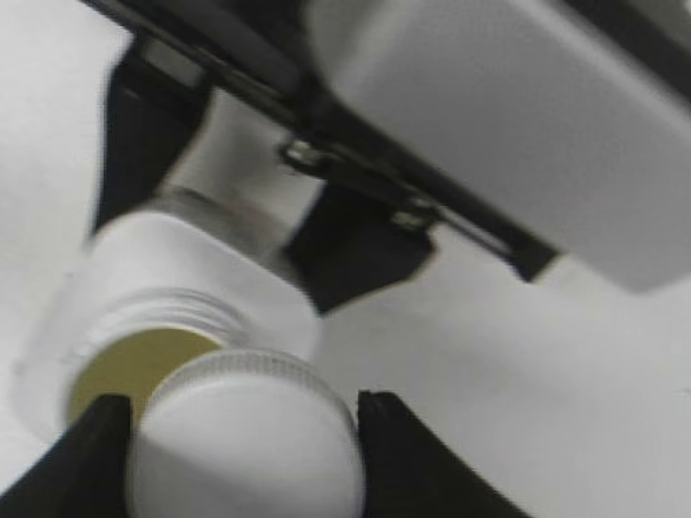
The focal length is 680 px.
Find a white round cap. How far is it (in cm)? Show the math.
Position in the image: (245, 468)
Opposite edges: (127, 472), (362, 472)
Span in the image = 362 - 127 = 235 px
Physical span: about 3.8 cm
Depth = focal length * physical span / span in the image = 680 * 3.8 / 235 = 11.0 cm
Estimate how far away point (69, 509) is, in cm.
8.4
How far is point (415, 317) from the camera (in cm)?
24.8
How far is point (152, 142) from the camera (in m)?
0.164
